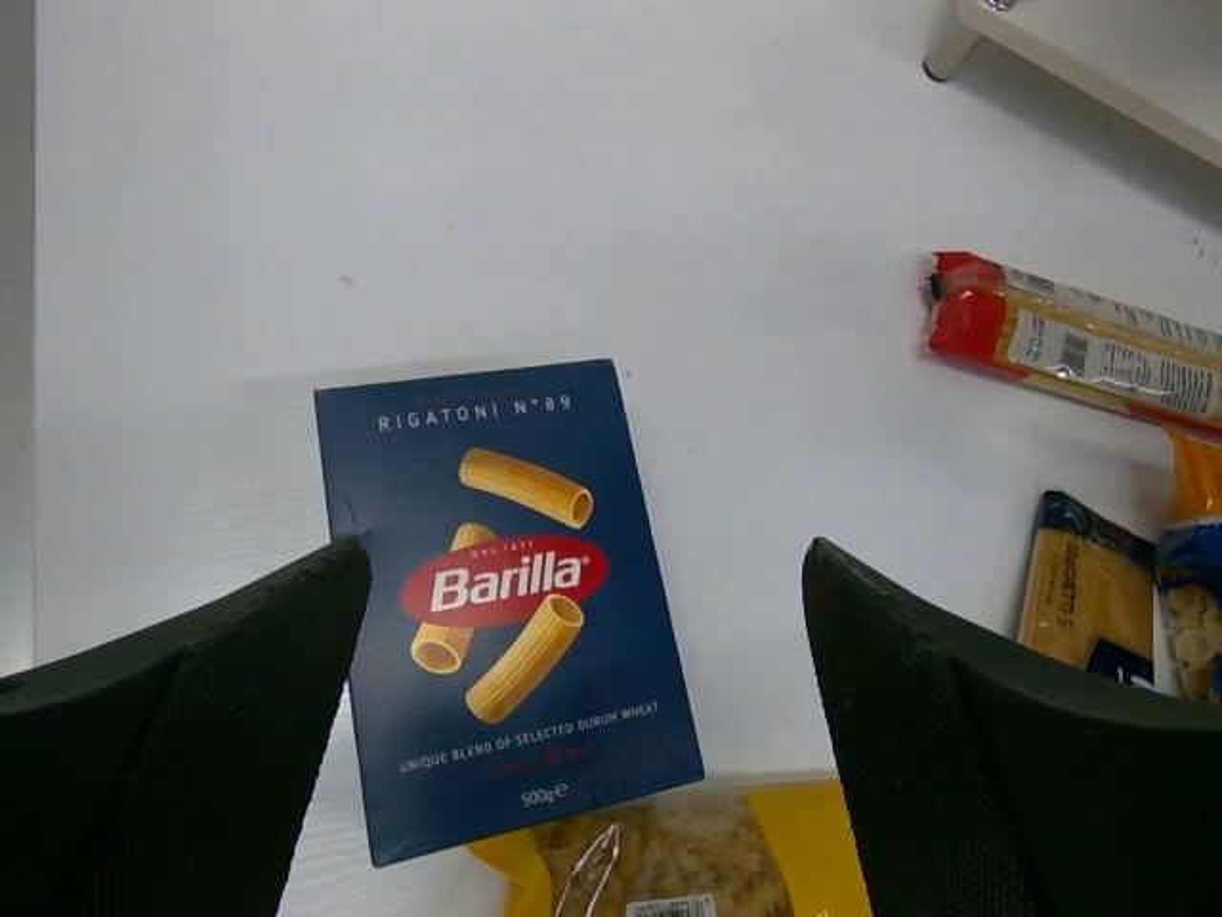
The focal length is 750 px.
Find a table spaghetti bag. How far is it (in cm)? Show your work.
Pixel: (1079, 354)
Opposite edges: (1060, 396), (1093, 292)
Span in pixels = sqrt((1093 - 1060)**2 + (396 - 292)**2) = 109 px
True span ~ 7.6 cm
Distance from the camera = focal length * true span / span in pixels = 750 * 7.6 / 109 = 52.3 cm
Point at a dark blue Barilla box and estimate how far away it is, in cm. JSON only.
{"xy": [506, 593], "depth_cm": 31.2}
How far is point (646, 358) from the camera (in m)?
0.446
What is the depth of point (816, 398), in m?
0.466
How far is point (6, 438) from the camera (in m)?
0.357
